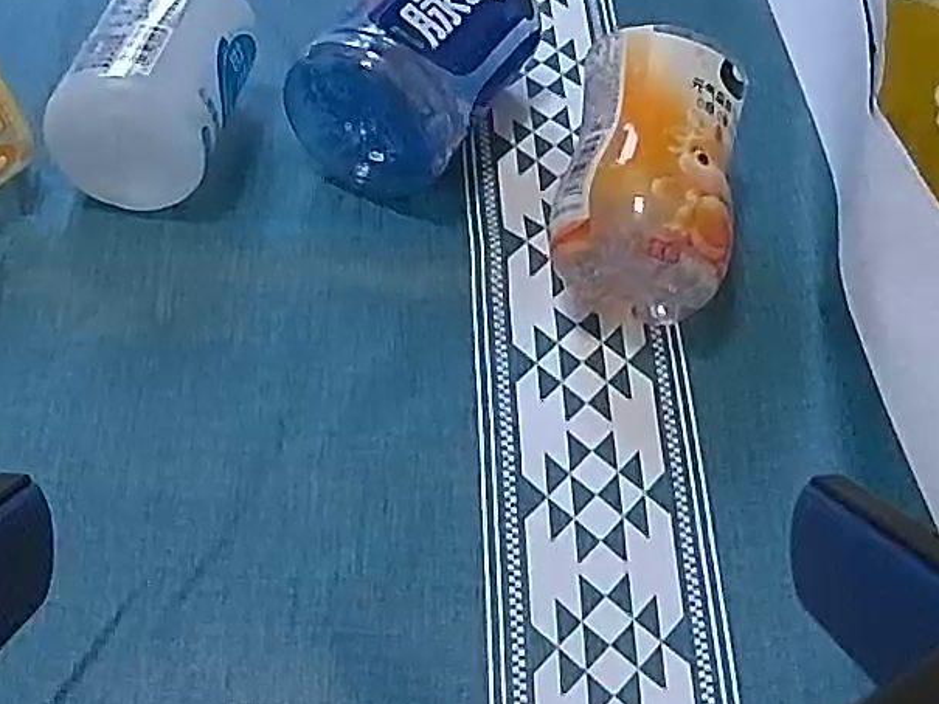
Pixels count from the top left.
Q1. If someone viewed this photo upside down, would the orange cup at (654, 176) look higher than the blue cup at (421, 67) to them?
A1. yes

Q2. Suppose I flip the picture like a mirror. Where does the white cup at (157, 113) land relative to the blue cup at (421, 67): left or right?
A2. right

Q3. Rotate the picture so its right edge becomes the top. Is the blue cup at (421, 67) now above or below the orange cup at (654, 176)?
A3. below

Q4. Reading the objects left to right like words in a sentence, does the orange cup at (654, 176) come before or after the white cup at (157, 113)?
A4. after

